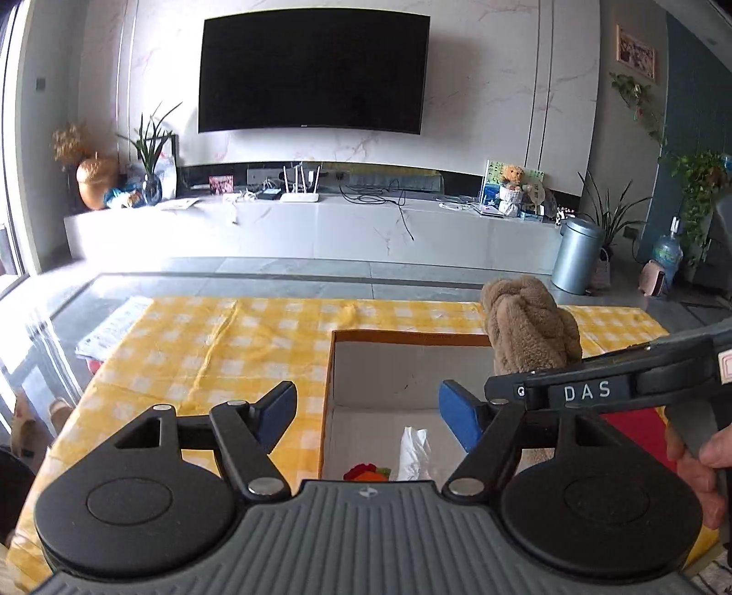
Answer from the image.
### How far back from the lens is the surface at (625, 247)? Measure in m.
2.070

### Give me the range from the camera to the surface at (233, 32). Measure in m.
1.237

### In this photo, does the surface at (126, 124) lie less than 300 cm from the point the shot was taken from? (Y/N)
Y

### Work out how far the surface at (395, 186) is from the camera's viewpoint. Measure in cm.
184.4

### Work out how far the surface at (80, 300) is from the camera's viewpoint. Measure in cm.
125.6

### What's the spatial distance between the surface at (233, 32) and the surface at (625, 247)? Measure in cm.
297.8

